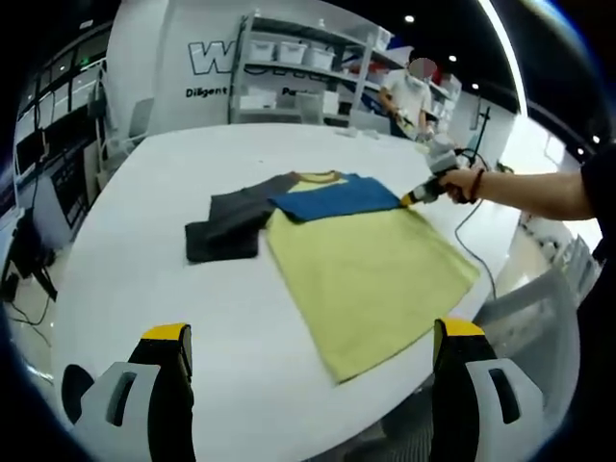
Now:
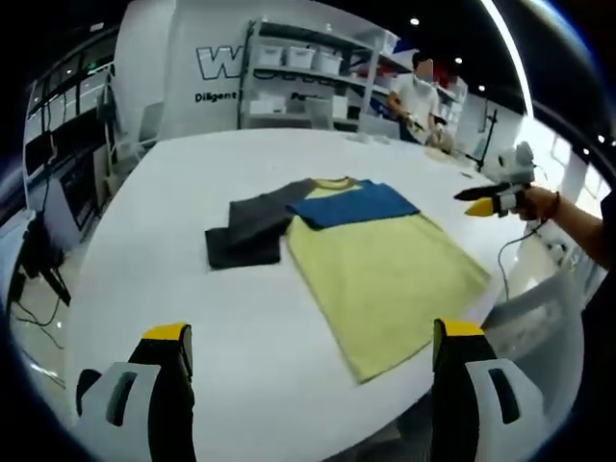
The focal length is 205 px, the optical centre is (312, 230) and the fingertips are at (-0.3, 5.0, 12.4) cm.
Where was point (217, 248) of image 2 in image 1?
[196, 243]
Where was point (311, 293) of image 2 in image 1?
[288, 288]
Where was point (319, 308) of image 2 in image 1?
[296, 304]
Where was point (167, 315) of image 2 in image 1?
[150, 312]
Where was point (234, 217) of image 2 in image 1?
[214, 210]
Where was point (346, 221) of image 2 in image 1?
[329, 215]
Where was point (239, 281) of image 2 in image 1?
[216, 276]
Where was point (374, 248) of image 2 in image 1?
[357, 243]
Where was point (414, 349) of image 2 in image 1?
[396, 348]
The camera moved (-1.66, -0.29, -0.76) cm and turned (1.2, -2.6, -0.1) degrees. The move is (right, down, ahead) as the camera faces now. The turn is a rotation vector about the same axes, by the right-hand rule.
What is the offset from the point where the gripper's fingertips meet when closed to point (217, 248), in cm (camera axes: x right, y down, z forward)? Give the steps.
In image 1: (196, 243)
Lens distortion: too large to triangulate
Depth ~ 27.8 cm
Right of the camera ~ -14.0 cm
Down from the camera ~ 2.7 cm
From the fingertips = (right, down, depth) - fingertips = (-14.0, 2.7, 27.8) - (-0.3, 5.0, 12.4) = (-13.7, -2.3, 15.4) cm
Would the fingertips close on that exact spot? no
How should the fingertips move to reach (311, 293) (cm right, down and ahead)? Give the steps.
In image 1: (288, 288)
Lens distortion: small
Without the rotation = (288, 288) rotated by (-1.2, 2.6, 0.1) degrees = (297, 292)
Parallax in x = 297 - 311 = -14 px
Pixels from centre = 297 - 312 = -15 px
Depth = (focal length * move right - pixels from centre * move ahead) / parallax = (205 * (-1.66) - (-15) * (-0.76)) / (-14) = (-340.3 - 11.4) / (-14) = -351.7 / (-14) = 25.1 cm
Right of the camera ~ -0.2 cm
Down from the camera ~ 7.9 cm
From the fingertips = (right, down, depth) - fingertips = (-0.2, 7.9, 25.1) - (-0.3, 5.0, 12.4) = (0.1, 2.9, 12.7) cm
Would the fingertips close on that exact spot? no
